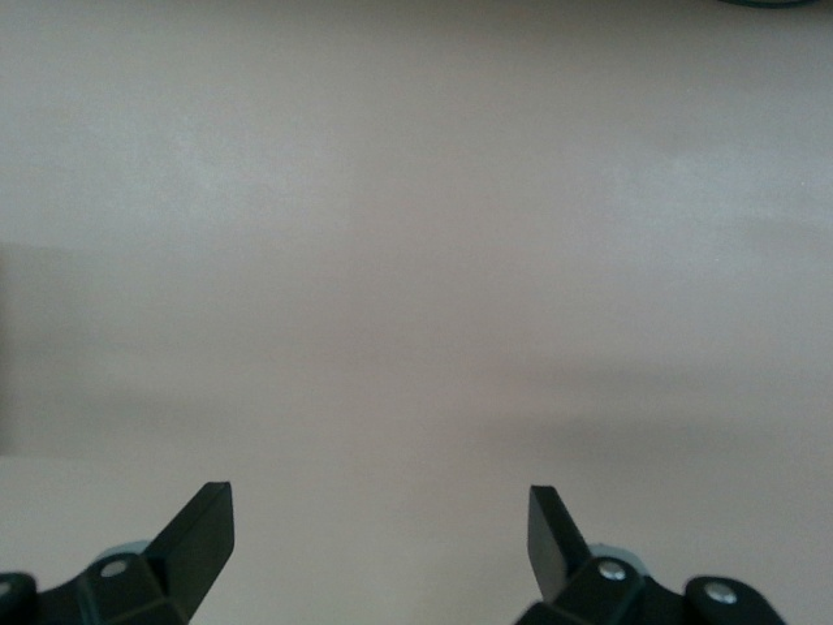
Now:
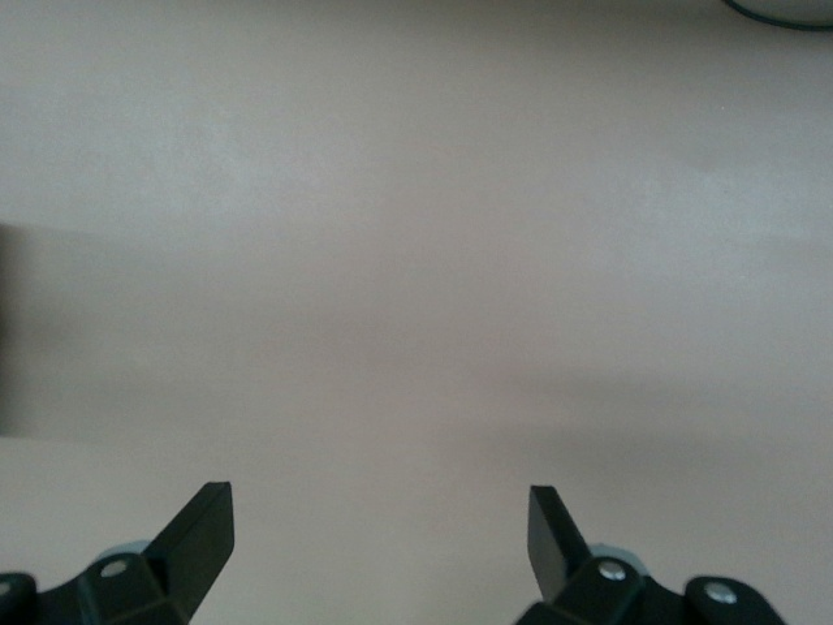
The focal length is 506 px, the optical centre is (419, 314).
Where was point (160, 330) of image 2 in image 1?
[136, 340]
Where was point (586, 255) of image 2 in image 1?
[558, 246]
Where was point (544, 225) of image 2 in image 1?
[514, 217]
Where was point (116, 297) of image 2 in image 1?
[90, 310]
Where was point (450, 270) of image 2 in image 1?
[422, 267]
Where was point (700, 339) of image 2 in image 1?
[678, 324]
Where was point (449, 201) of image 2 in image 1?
[417, 197]
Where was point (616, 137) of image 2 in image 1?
[582, 125]
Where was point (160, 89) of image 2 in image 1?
[122, 99]
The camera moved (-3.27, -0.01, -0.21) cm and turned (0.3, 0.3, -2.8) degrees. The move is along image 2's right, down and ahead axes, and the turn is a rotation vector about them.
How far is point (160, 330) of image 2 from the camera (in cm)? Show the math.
Match in image 1: (136, 340)
Lens distortion: small
Corrected for the turn = (136, 340) rotated by (-0.3, -0.3, 2.8) degrees = (131, 329)
Disparity in x = 131 - 160 = -29 px
Pixels from centre = 131 - 419 = -288 px
Depth = (focal length * move right - pixels from centre * move ahead) / disparity = (506 * (-3.27) - (-288) * (-0.21)) / (-29) = (-1654.62 - 60.48) / (-29) = -1715.1 / (-29) = 59.1 cm
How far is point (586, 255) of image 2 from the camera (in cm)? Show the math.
Match in image 1: (558, 246)
Lens distortion: small
Corrected for the turn = (558, 246) rotated by (-0.3, -0.3, 2.8) degrees = (558, 256)
Disparity in x = 558 - 586 = -28 px
Pixels from centre = 558 - 419 = 139 px
Depth = (focal length * move right - pixels from centre * move ahead) / disparity = (506 * (-3.27) - 139 * (-0.21)) / (-28) = (-1654.62 - (-29.19)) / (-28) = -1625.43 / (-28) = 58.1 cm
